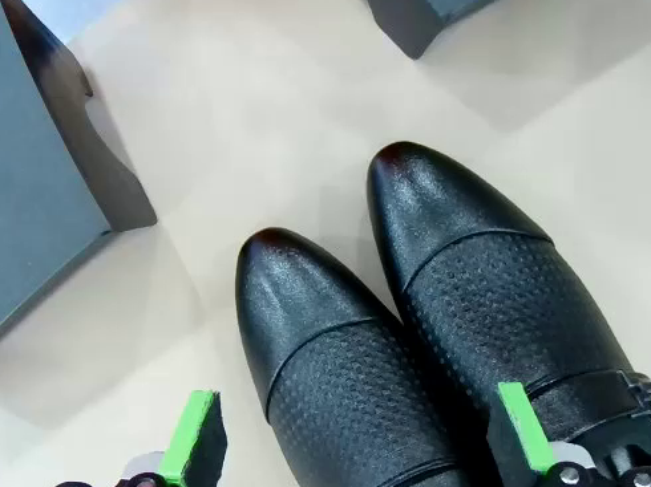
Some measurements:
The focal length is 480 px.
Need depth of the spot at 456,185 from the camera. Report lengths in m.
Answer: Approx. 0.216 m.
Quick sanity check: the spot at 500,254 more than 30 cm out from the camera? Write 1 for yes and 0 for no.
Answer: 0
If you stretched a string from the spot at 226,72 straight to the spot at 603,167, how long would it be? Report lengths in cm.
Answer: Approx. 23.8 cm.
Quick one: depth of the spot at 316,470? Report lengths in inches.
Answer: Approx. 7.4 in.
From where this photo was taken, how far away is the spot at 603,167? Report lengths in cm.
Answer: Approx. 24.3 cm.
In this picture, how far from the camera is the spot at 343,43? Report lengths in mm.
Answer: Approx. 282 mm.
